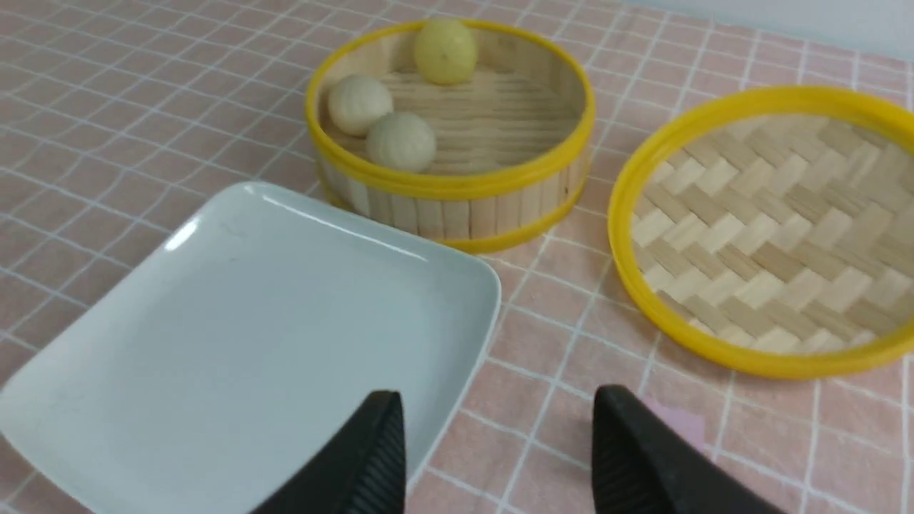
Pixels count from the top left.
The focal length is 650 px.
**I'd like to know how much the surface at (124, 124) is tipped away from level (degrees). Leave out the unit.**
0

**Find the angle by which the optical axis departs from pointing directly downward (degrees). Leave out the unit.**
44

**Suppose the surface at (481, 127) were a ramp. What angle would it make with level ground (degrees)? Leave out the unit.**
1

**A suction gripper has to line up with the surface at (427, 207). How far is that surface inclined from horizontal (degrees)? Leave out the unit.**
89

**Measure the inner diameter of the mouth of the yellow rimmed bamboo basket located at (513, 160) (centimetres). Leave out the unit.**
21

